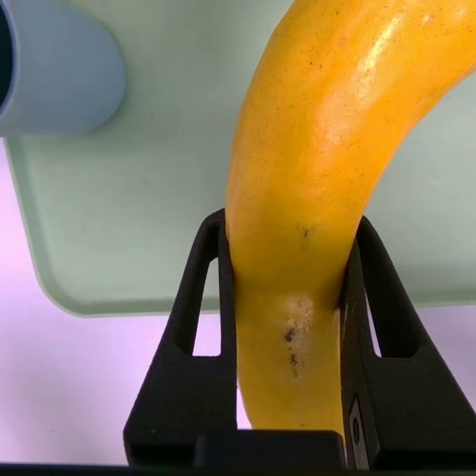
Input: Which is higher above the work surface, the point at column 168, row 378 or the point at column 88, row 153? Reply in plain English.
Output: The point at column 168, row 378 is higher.
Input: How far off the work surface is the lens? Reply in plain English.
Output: The camera is at 262 millimeters.
